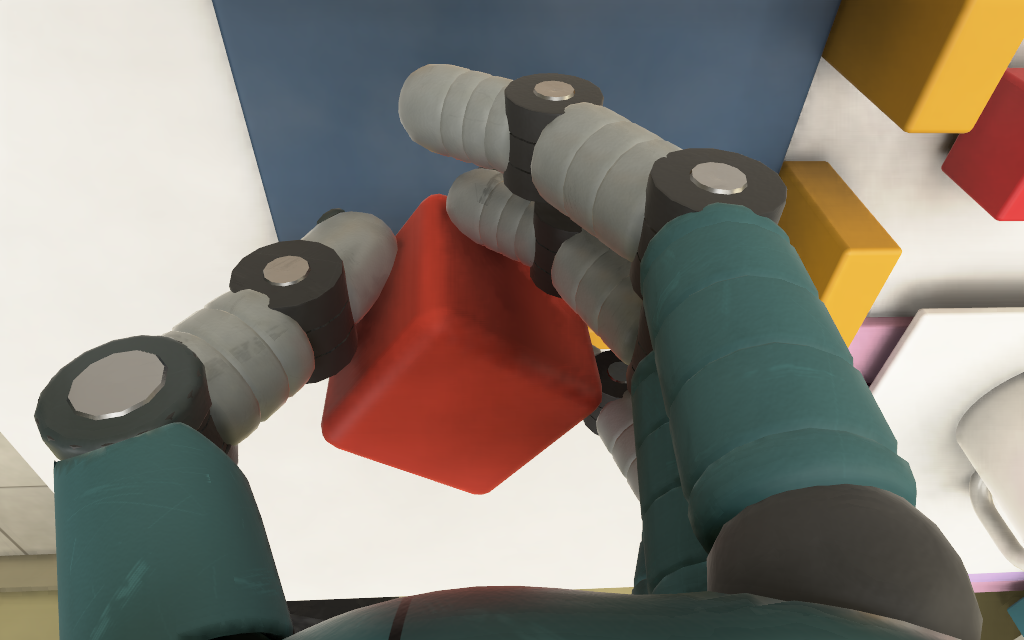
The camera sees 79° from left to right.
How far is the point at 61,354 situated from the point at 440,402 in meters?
0.266

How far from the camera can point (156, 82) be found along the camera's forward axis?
0.212 metres

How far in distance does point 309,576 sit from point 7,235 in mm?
315

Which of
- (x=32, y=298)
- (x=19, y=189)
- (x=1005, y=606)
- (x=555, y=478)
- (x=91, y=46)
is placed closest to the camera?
(x=91, y=46)

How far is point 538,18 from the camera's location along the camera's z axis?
0.657 feet

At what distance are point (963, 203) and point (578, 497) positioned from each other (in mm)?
265

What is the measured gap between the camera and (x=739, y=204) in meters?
0.077

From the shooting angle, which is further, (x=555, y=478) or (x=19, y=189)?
(x=555, y=478)

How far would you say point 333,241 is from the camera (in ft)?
0.409

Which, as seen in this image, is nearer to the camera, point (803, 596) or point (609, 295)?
point (803, 596)

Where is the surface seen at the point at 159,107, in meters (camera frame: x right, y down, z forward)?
(-0.123, -0.074, 0.218)

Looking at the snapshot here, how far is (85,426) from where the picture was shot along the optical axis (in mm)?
88

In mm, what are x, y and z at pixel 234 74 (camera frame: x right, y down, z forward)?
(-92, -81, 207)

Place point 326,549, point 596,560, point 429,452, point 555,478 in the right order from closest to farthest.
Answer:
point 429,452 < point 555,478 < point 326,549 < point 596,560

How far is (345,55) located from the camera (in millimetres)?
205

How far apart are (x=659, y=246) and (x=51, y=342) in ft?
1.039

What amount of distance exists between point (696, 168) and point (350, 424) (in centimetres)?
8.1

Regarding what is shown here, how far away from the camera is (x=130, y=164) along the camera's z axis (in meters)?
0.232

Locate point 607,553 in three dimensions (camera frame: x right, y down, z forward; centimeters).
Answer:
(7.1, 17.4, 46.5)

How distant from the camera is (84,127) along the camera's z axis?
222mm

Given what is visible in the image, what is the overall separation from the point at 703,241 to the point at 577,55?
15.9 cm

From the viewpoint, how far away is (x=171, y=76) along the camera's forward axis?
21.1 centimetres
